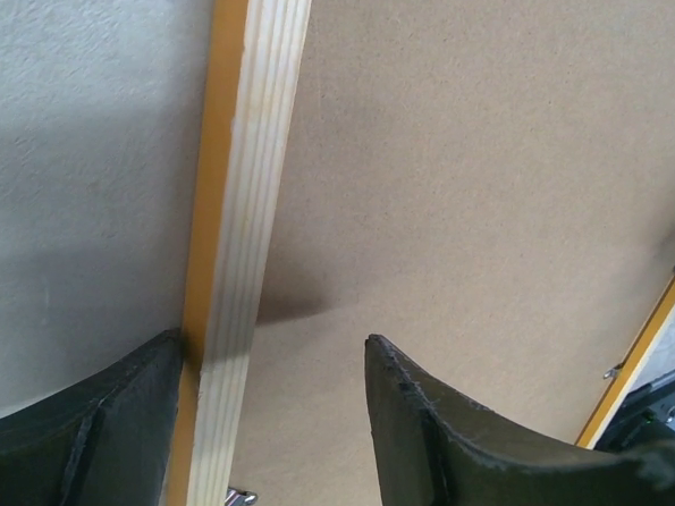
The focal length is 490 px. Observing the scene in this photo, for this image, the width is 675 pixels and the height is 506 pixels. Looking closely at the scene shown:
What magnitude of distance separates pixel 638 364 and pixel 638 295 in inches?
2.81

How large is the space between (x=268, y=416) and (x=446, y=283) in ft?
0.29

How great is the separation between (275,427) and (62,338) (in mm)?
87

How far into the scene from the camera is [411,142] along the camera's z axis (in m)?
0.16

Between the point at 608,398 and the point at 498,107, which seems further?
the point at 608,398

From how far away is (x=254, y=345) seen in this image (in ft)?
0.52

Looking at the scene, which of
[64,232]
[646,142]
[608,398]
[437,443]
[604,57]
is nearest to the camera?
[437,443]

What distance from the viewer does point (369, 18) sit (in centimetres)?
12.8

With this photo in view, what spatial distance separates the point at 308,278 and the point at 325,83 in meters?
0.06

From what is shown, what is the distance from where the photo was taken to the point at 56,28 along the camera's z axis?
0.09 m

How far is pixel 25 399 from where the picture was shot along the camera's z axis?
0.13 m

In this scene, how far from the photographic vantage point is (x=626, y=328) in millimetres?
341

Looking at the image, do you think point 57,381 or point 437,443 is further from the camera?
point 57,381

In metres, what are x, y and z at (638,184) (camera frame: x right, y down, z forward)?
(0.148, -0.034, 0.251)

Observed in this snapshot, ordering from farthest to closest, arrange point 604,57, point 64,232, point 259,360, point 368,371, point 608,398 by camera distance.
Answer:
1. point 608,398
2. point 604,57
3. point 259,360
4. point 368,371
5. point 64,232

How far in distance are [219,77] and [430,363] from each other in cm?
16.1

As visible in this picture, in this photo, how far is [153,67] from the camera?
0.11 meters

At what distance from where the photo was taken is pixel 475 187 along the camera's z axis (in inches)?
7.23

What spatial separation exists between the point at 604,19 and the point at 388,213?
10.4 cm

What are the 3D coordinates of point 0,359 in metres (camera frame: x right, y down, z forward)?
(-0.087, 0.027, 0.118)

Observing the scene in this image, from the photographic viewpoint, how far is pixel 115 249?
12.2 cm

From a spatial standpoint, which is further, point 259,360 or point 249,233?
point 259,360

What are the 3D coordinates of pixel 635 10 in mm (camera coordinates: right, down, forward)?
(108, -88, 187)
